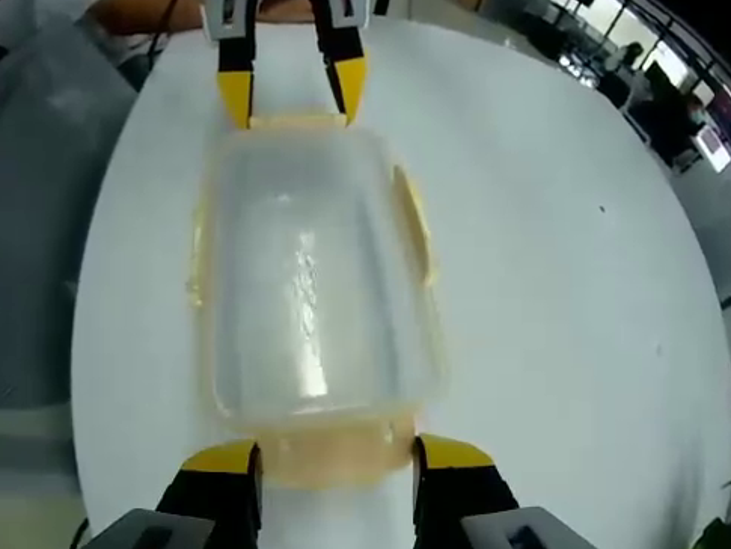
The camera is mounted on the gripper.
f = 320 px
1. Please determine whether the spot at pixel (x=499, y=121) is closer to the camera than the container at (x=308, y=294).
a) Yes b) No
b
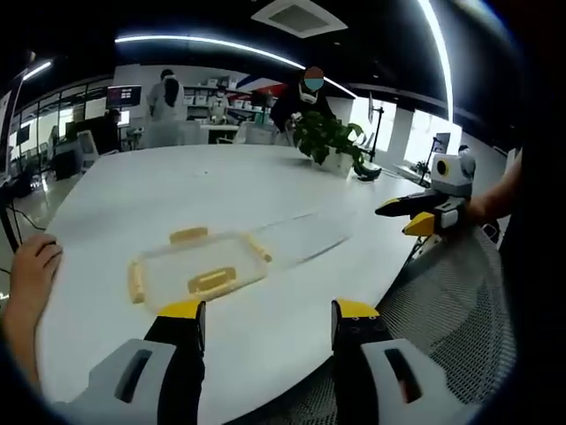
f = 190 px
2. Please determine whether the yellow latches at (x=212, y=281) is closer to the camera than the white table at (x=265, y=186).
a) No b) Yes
b
